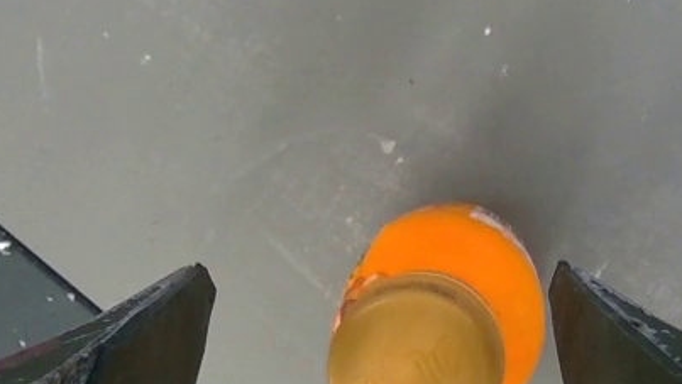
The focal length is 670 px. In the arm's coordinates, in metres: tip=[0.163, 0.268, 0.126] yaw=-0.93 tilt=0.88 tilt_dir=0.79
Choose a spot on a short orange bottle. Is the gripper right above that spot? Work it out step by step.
Short orange bottle: at (437, 340)
Going straight down, the gripper lands at: (382, 278)
Error right in the picture ~ 0.013 m
Error up in the picture ~ -0.012 m
Picture right, in the arm's axes = (cos(yaw), sin(yaw)) = (cos(-0.93), sin(-0.93)) = (0.598, -0.802)
Picture up, in the arm's axes = (-sin(yaw), cos(yaw)) = (0.802, 0.598)
Move = error right * picture right + error up * picture up = 0.013 * (0.598, -0.802) + (-0.012) * (0.802, 0.598) = (-0.002, -0.018) m
Goal = tip + move = (0.163, 0.268) + (-0.002, -0.018) = (0.161, 0.250) m
Length of the move = sqrt((-0.002)**2 + (-0.018)**2) = 0.018 m
Lined up (within 0.02 m)? 0.018 < 0.02, so yes
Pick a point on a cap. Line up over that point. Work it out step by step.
Cap: at (415, 369)
Going straight down, the gripper lands at: (382, 278)
Error right in the picture ~ 0.008 m
Error up in the picture ~ -0.019 m
Picture right, in the arm's axes = (cos(yaw), sin(yaw)) = (cos(-0.93), sin(-0.93)) = (0.598, -0.802)
Picture up, in the arm's axes = (-sin(yaw), cos(yaw)) = (0.802, 0.598)
Move = error right * picture right + error up * picture up = 0.008 * (0.598, -0.802) + (-0.019) * (0.802, 0.598) = (-0.010, -0.018) m
Goal = tip + move = (0.163, 0.268) + (-0.010, -0.018) = (0.153, 0.250) m
Length of the move = sqrt((-0.010)**2 + (-0.018)**2) = 0.021 m
Lined up before the move (within 0.02 m)? 0.021 >= 0.02, so no
